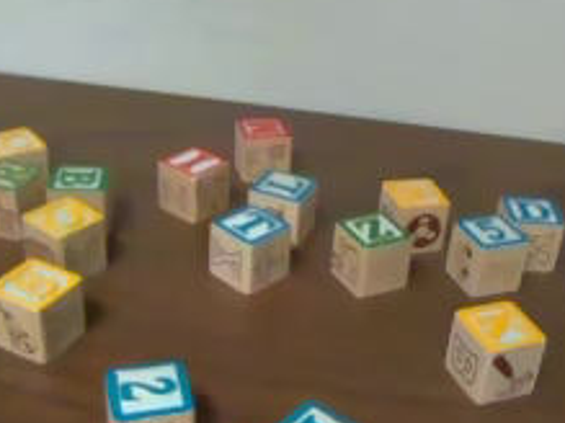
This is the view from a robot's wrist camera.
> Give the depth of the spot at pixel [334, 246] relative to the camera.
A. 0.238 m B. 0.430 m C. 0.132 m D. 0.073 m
B. 0.430 m
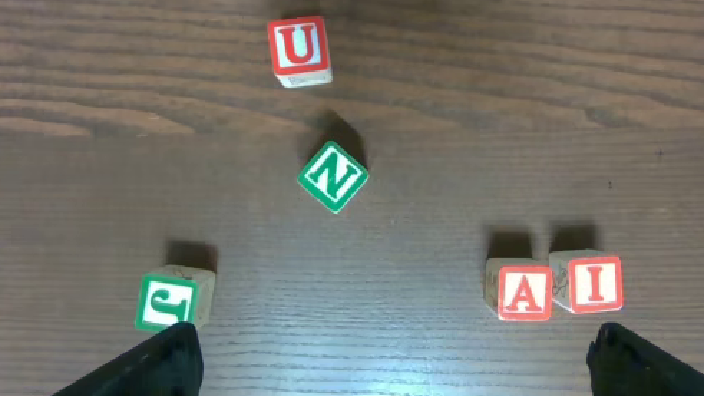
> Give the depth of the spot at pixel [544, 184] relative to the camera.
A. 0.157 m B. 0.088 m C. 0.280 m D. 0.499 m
C. 0.280 m
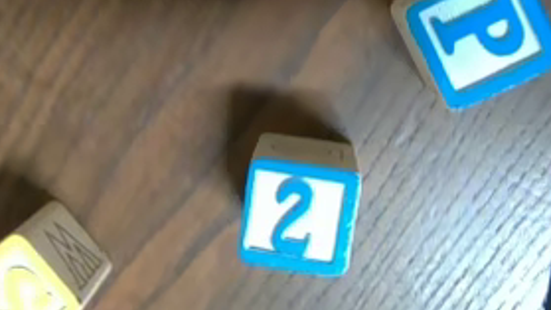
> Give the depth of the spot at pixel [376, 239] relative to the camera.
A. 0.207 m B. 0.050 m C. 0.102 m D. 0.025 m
A. 0.207 m
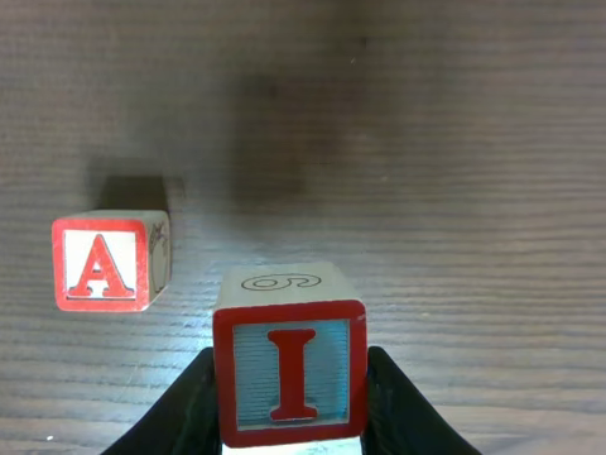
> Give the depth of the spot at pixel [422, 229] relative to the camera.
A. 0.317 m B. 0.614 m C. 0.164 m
C. 0.164 m
